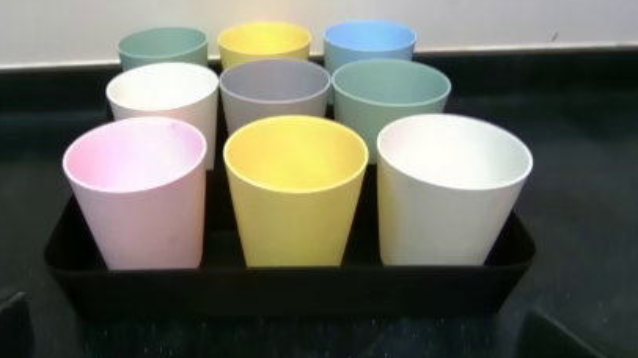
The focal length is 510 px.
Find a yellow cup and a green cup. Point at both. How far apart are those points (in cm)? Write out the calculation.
Yellow cup: at (297, 156), depth ≈ 30.3 cm
Green cup: at (388, 90), depth ≈ 40.5 cm
Offset in the image plane ≈ 10.0 cm
Depth offset = 40.5 − 30.3 = 10.2 cm
Straight-line distance = √(offset in the image plane² + depth offset²) = √(10.0² + 10.2²) = 14.3 cm
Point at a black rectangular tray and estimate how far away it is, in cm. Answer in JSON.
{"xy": [220, 289], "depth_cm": 27.4}
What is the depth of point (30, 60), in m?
0.517
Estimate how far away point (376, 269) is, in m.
0.260
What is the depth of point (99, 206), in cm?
25.8
